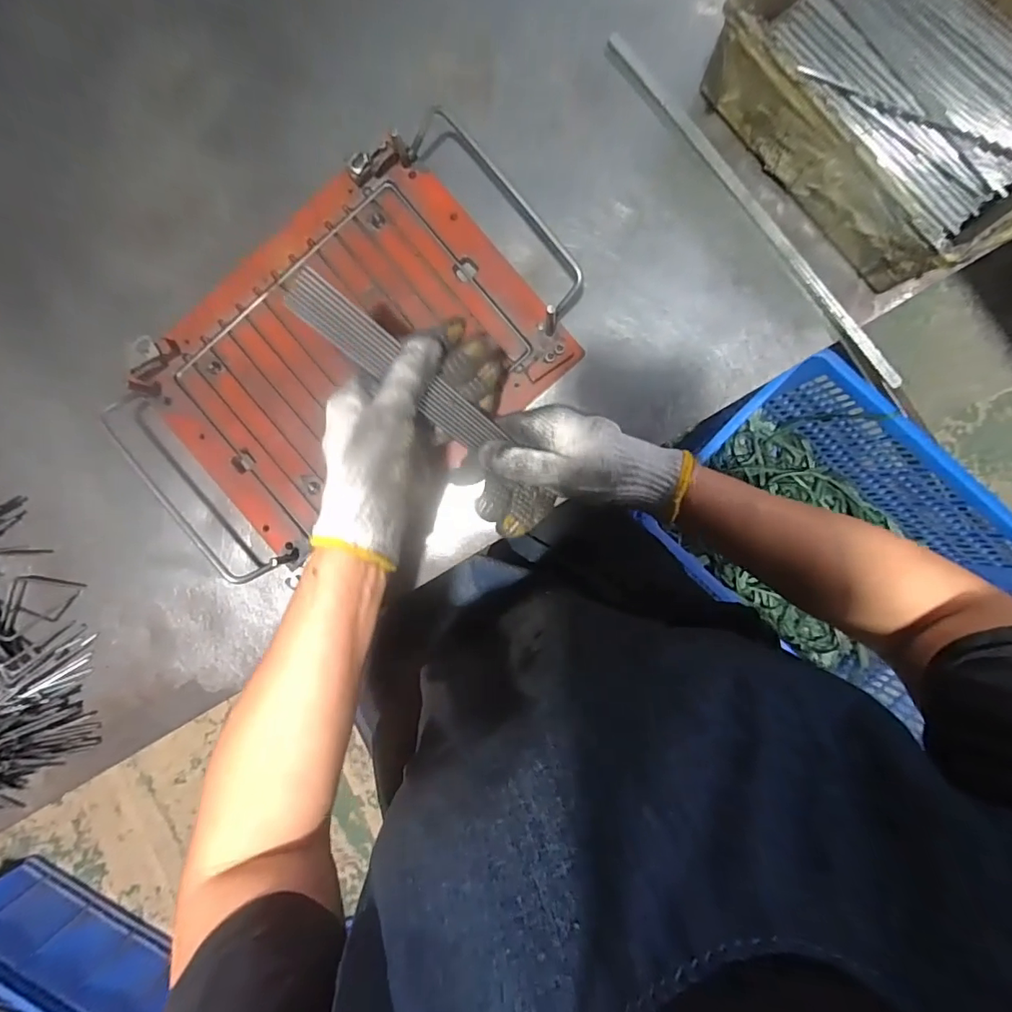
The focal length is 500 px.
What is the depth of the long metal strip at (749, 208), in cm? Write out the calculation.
Endpoints: (611, 37), (899, 390)
Physical size ≈ 36.9 cm
Size in the image = √((899 - 611)² + (390 - 37)²) = 456 px
Depth = focal length × physical size / size in the image = 500 × 36.9 / 456 = 40.5 cm
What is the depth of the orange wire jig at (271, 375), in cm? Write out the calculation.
Endpoints: (162, 507), (529, 205)
Physical size ≈ 39.1 cm
Size in the image = √((529 - 162)² + (507 - 205)²) = 475 px
Depth = focal length × physical size / size in the image = 500 × 39.1 / 475 = 41.2 cm
